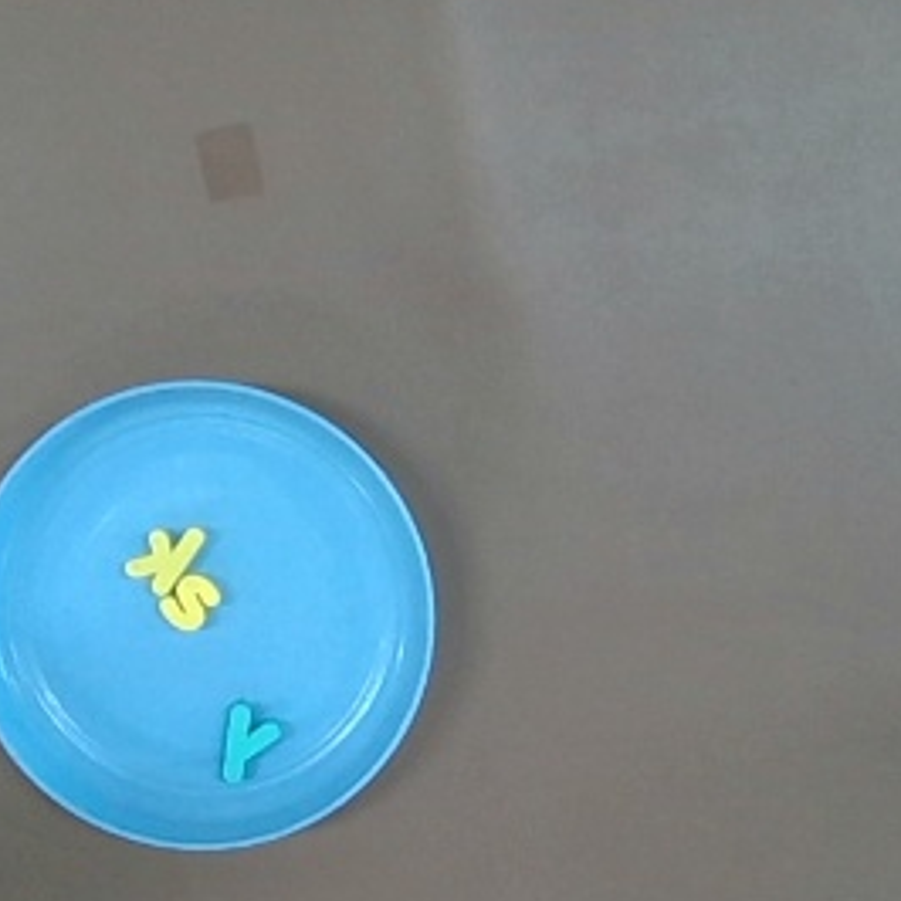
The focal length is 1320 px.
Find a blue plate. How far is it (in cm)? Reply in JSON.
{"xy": [59, 682], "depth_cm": 56.5}
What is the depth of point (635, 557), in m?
0.563
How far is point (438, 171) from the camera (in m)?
0.549
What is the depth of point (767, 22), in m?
0.539
